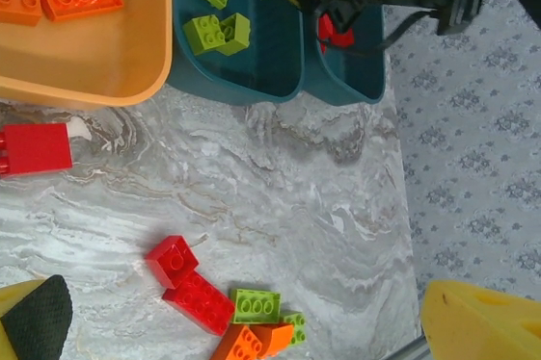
How far forward along the gripper's axis does the red lego near <32, 149> sit relative to the gripper's fingertips?
A. 61.0 cm
B. 15.0 cm
C. 30.3 cm
B

Move the end effector until it points at the orange container near <117, 72> — how far in each direction, sideways and vertical?
A. right 10.4 cm, up 0.2 cm
B. left 10.4 cm, up 0.2 cm
B

How far apart sideways are the gripper tips and the red lego near <32, 149>, and in what direction?
A. left 13.5 cm
B. right 13.5 cm
A

